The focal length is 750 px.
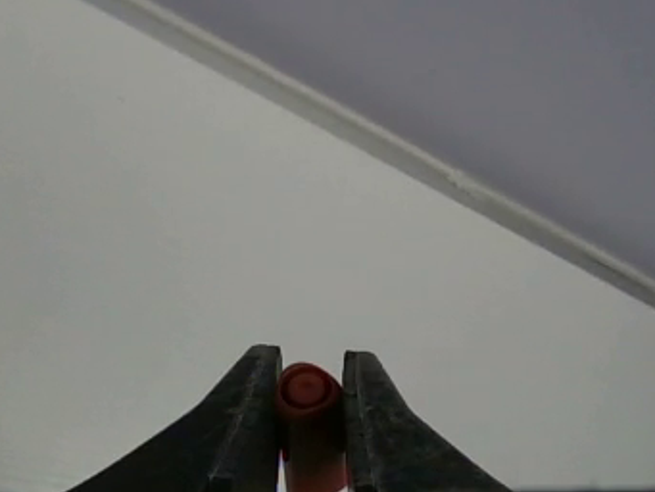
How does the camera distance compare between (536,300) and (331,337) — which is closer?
(331,337)

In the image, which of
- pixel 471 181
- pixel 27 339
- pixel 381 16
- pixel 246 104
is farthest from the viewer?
pixel 471 181

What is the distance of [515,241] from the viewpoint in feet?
2.064

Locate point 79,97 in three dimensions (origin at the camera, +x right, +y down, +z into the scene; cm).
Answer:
(-13.5, -8.1, 41.7)

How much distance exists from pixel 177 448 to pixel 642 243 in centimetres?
67.7

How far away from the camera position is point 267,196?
1.573 ft

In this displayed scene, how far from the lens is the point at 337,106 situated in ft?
1.764

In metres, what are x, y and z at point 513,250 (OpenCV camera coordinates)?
(0.155, 0.004, 0.624)

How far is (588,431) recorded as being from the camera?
628mm

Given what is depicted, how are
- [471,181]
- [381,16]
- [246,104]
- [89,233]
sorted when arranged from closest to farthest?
[89,233]
[381,16]
[246,104]
[471,181]

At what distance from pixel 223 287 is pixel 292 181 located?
0.093 meters

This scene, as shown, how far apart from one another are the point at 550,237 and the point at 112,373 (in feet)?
1.388

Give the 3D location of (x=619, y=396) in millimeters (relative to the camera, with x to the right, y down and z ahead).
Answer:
(265, 137, 670)

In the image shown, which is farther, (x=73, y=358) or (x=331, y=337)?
(x=331, y=337)

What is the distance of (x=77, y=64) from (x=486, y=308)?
34.3 cm

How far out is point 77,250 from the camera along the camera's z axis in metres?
0.393

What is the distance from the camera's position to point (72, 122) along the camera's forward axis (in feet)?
1.345

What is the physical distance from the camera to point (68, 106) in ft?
1.348

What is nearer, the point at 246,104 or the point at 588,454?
the point at 246,104

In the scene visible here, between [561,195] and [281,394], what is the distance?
54.6 centimetres

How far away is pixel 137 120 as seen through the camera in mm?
435

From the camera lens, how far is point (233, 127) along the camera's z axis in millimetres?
476

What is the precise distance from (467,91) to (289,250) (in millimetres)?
166
